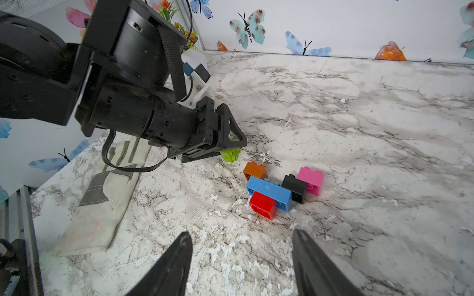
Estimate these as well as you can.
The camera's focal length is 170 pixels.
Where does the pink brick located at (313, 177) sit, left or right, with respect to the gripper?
right
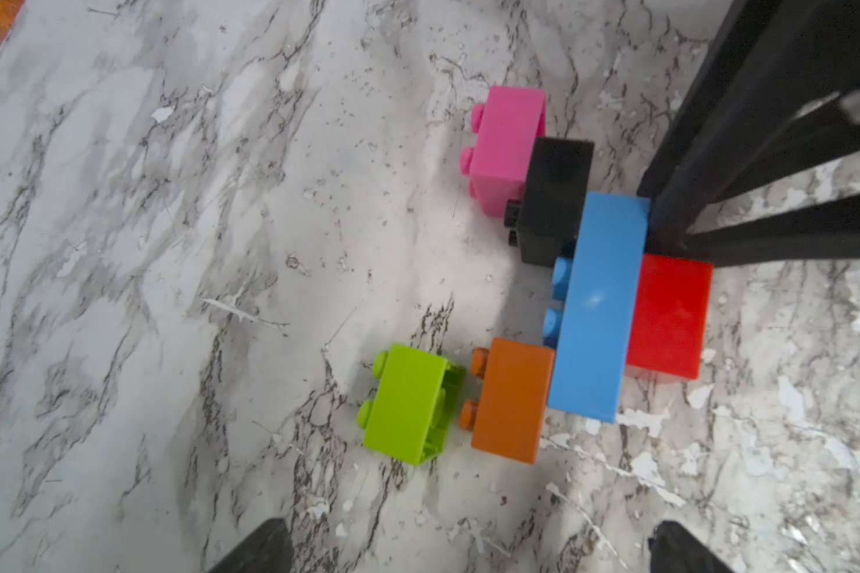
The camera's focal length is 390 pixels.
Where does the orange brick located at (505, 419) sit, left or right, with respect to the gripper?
right
